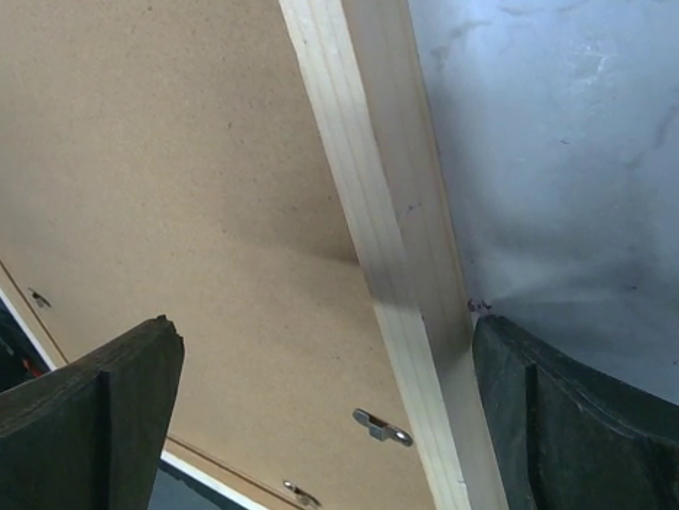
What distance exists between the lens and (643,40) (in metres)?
0.093

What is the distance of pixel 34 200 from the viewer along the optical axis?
27.2 cm

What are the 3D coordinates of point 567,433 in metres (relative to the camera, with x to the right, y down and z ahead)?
(0.035, 0.027, 0.086)

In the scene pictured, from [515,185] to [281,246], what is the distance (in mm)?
76

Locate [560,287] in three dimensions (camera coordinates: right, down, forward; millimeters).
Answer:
(51, 8, 131)

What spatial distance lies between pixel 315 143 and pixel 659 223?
0.078 meters

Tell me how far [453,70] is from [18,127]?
0.200 metres

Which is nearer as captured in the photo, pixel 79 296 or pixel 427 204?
pixel 427 204

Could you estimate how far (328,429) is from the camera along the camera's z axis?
22.0 cm

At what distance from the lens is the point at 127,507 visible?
0.112m

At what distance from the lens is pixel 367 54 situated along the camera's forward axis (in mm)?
110

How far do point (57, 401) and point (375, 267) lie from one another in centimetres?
7.2

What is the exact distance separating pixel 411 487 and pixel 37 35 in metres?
0.204

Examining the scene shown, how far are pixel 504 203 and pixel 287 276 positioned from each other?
7.6 centimetres

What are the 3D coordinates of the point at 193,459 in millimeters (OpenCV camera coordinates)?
(-87, 122, 341)

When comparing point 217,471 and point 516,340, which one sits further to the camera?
point 217,471

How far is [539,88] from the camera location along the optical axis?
10.8cm

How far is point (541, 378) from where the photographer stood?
98mm

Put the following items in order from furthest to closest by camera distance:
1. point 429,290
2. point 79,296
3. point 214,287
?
point 79,296
point 214,287
point 429,290

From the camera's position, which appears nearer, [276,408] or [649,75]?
[649,75]

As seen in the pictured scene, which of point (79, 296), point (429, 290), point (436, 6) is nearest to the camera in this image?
point (436, 6)

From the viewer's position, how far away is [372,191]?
12.3cm

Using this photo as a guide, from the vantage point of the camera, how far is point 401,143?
12.0cm
